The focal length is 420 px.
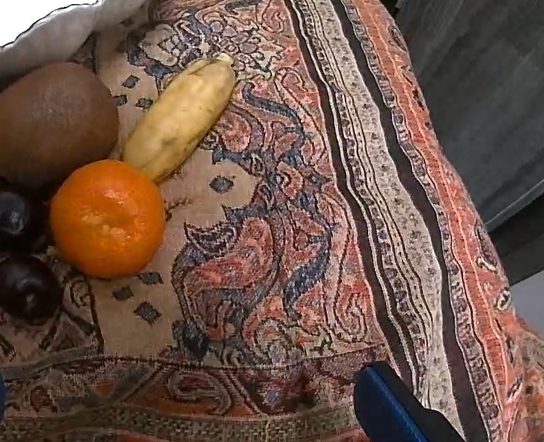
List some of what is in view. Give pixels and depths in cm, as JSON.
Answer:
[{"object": "patterned cloth", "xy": [311, 195], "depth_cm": 20.9}]

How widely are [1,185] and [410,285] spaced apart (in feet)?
0.66

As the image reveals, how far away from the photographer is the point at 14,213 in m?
0.15

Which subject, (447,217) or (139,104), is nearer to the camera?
(139,104)

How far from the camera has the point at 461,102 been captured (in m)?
0.52

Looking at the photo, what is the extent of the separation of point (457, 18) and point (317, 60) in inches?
11.12

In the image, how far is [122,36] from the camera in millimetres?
229

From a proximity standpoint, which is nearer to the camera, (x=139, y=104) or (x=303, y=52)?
(x=139, y=104)

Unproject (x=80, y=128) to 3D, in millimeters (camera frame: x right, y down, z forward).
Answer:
(-76, -39, 157)

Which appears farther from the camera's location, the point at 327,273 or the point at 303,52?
the point at 303,52

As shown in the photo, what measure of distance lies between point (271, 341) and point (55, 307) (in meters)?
0.09

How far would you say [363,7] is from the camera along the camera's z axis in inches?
12.22

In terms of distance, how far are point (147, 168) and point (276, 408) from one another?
4.54 inches

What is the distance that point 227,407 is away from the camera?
15.5cm

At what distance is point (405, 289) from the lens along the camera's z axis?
200 millimetres

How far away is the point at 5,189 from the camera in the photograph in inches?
6.02

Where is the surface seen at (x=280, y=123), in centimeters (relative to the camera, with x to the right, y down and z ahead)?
(0.6, -5.2, 22.6)

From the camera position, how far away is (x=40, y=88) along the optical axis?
0.15 m
